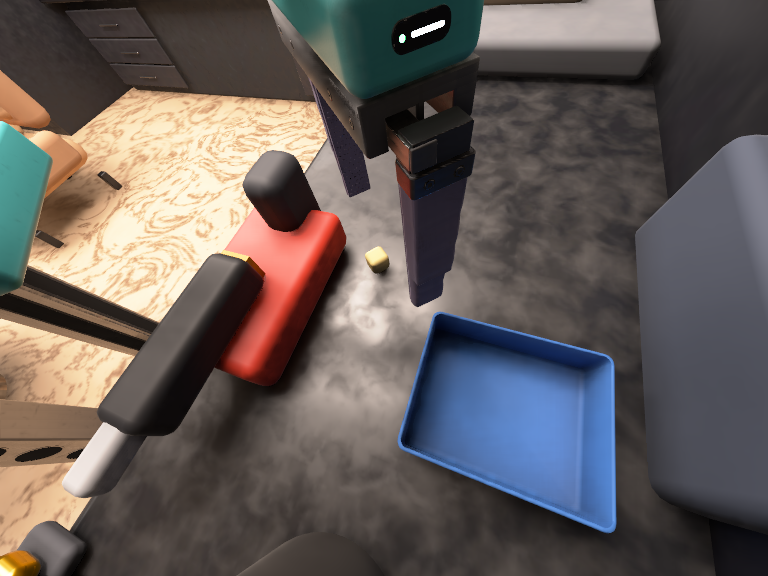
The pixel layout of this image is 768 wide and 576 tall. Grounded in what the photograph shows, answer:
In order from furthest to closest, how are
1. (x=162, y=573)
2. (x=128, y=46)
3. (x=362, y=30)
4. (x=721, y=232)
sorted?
(x=128, y=46), (x=162, y=573), (x=721, y=232), (x=362, y=30)

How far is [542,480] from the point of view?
24.6cm

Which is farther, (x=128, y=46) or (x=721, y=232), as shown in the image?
(x=128, y=46)

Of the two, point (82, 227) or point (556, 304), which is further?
point (82, 227)

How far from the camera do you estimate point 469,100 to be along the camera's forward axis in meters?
0.105

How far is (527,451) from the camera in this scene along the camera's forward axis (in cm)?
25.7

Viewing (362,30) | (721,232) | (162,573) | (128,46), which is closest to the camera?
(362,30)

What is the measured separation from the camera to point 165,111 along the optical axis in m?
2.623

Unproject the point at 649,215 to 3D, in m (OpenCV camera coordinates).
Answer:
(0.346, -0.094, 0.362)

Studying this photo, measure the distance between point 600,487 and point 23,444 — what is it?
3.132 feet

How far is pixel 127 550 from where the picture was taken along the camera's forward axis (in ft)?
0.861

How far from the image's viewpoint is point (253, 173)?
29.6cm

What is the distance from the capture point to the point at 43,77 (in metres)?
2.389

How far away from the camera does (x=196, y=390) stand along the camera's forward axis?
0.255m

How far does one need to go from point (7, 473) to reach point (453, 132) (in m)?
2.207

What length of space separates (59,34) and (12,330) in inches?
104.98

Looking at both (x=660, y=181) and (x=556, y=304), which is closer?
(x=556, y=304)

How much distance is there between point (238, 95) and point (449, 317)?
320.0 cm

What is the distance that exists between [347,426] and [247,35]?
284.7 cm

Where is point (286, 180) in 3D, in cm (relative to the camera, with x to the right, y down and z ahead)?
(-10.7, -11.8, 30.4)

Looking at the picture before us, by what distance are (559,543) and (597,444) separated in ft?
0.282

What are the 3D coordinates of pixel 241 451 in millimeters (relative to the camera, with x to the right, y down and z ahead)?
(-149, 171, 290)

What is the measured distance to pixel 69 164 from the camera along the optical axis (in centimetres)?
178.5
